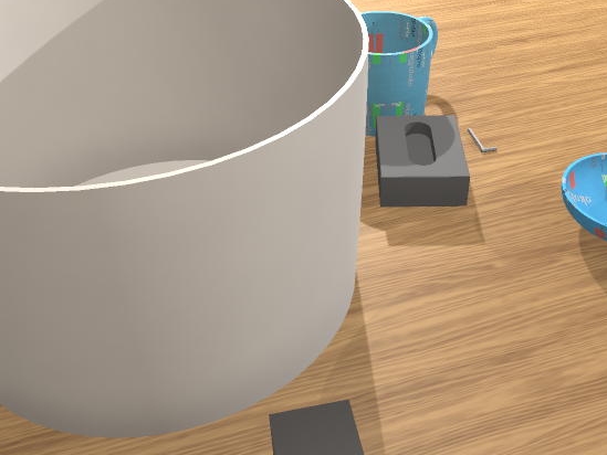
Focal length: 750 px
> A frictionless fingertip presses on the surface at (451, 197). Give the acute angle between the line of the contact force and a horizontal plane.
0 deg
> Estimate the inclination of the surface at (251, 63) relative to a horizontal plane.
88 deg
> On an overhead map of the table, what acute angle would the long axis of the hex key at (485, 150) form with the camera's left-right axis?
79 deg
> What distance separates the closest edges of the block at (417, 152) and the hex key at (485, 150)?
0.017 m
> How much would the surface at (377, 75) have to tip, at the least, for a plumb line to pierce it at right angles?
89 deg
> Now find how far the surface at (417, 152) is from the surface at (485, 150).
0.061 m
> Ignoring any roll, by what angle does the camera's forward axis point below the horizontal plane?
40 deg
